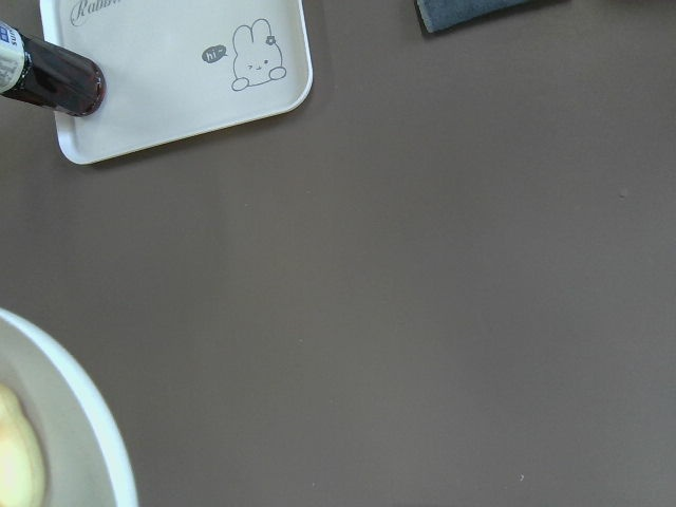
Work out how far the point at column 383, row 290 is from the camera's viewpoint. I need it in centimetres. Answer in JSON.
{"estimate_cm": 45.0}
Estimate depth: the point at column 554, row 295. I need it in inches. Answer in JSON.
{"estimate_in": 16.0}
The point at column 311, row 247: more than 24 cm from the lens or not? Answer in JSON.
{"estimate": true}
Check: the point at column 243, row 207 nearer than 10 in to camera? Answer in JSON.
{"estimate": false}
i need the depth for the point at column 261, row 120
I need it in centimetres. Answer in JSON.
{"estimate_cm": 48.3}
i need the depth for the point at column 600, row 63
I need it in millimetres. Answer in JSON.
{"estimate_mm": 390}
